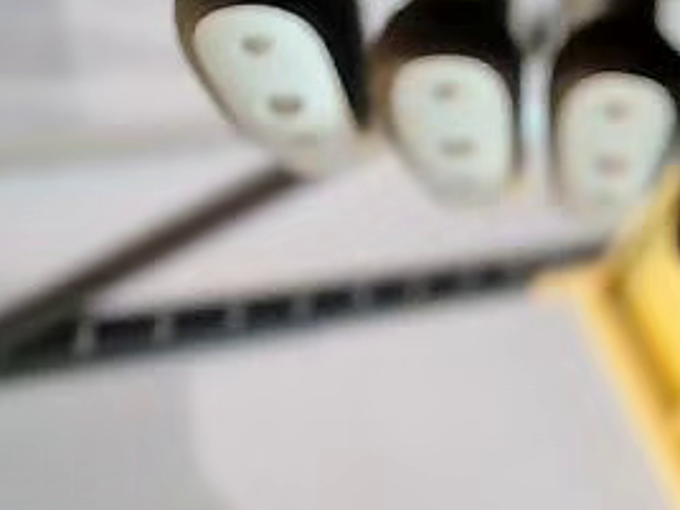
the surface at (x=676, y=41) camera depth ... 85 mm
the surface at (x=620, y=8) depth (from camera) ... 83 mm
nearer to lens (the surface at (x=386, y=300) / the surface at (x=414, y=85)) ... the surface at (x=414, y=85)
3D distance between the surface at (x=620, y=8) and the surface at (x=351, y=67) ... 34 mm
